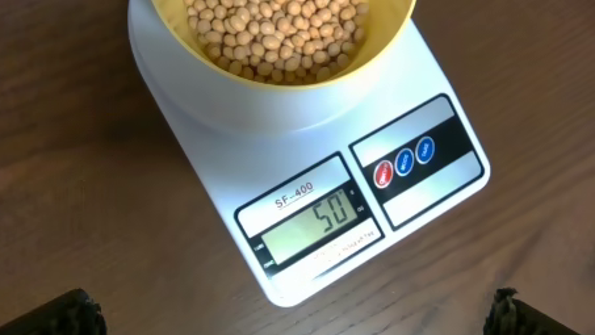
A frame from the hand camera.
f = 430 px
[request] distance from camera to the white scale at (204, 112) (inches)? Format: JSON
[reply] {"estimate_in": 8.3}
[request] How far does the camera sit from the yellow bowl at (396, 7) (inches)? Format: JSON
[reply] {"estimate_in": 7.8}
[request] Which is more close to camera, the point at (72, 95) or the point at (304, 95)? Format: JSON
[reply] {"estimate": "point at (304, 95)"}
[request] I want to know how far the point at (448, 306) is from the camera. Report lengths in inches. Format: JSON
[reply] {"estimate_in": 10.1}
